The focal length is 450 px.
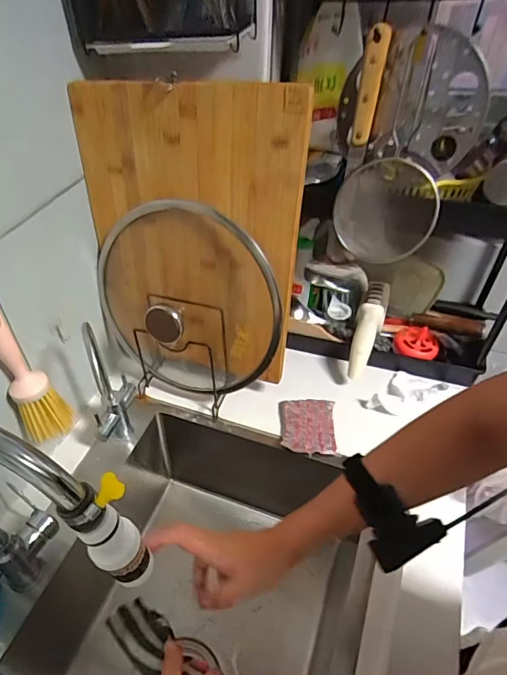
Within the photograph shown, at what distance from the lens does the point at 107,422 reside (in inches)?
25.47

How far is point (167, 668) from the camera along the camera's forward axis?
37.3 centimetres

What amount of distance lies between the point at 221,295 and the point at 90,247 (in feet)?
0.731

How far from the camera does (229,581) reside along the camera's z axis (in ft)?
1.331

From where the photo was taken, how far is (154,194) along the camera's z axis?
2.061 ft

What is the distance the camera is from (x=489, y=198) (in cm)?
67.5

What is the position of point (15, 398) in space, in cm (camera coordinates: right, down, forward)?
(-31.4, 8.2, 53.2)

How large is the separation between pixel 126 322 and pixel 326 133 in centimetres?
40.7

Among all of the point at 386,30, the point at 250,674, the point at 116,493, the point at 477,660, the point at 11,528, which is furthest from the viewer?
the point at 250,674

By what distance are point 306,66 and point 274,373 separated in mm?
434

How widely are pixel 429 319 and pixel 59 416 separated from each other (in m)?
0.670

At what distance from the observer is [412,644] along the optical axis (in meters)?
0.528

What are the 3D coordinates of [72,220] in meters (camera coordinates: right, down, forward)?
(-0.283, -0.171, 0.658)

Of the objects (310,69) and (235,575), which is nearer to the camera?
(235,575)

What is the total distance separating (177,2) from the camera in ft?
1.773

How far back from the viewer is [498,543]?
0.740 m

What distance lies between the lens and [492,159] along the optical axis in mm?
650

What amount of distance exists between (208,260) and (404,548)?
437 millimetres

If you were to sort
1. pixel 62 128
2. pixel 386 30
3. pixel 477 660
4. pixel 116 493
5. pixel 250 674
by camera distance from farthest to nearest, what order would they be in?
pixel 250 674, pixel 62 128, pixel 386 30, pixel 477 660, pixel 116 493

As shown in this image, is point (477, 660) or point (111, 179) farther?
point (111, 179)

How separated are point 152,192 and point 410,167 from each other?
13.22 inches

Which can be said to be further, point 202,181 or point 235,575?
point 202,181

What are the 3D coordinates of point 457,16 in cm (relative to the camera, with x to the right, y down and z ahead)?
(20.1, -32.9, 54.9)
